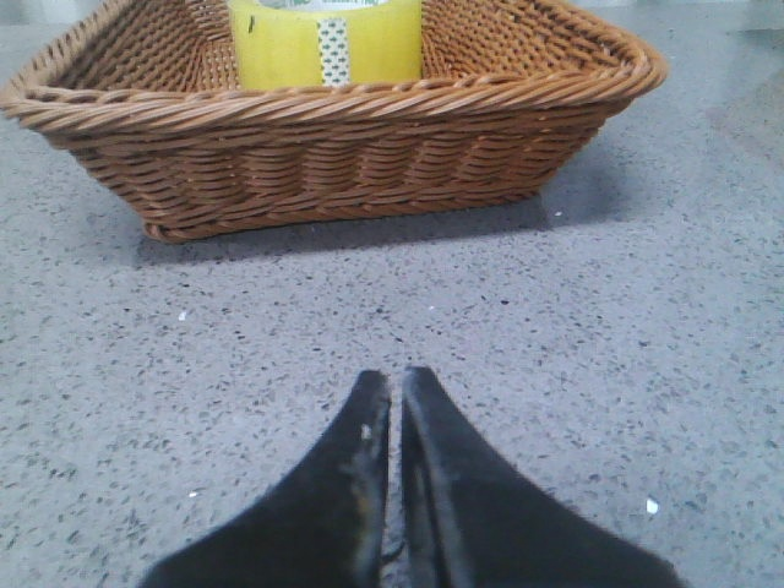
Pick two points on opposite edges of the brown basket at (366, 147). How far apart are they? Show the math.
True span ≈ 19.8 cm
Edge pixels: (16, 120), (605, 120)
Span in pixels = 605 - 16 = 589 px
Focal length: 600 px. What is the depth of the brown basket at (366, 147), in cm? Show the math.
Distance from the camera = focal length · true span / span in pixels = 600 · 19.8 / 589 = 20.2 cm
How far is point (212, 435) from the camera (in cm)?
16.9
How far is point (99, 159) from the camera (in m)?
0.207
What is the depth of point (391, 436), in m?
0.104
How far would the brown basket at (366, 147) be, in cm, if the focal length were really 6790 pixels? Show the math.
Distance from the camera = focal length · true span / span in pixels = 6790 · 19.8 / 589 = 228.3 cm
